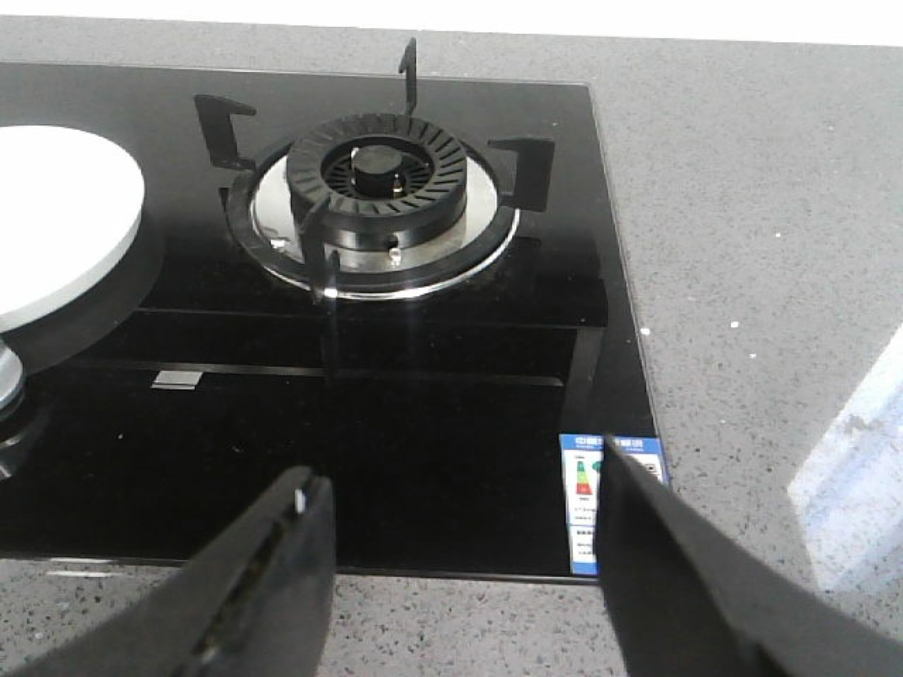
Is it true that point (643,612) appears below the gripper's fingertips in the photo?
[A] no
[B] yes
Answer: B
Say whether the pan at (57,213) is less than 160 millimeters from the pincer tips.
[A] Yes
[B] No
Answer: B
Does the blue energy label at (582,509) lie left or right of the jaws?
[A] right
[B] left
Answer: A
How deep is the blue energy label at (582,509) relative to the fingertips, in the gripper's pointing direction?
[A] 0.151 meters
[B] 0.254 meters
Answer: A
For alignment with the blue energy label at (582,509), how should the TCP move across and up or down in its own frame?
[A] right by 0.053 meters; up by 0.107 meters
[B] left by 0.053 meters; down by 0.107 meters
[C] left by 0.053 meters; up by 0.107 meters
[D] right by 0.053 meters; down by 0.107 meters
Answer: D
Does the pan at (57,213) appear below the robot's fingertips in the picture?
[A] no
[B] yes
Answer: A
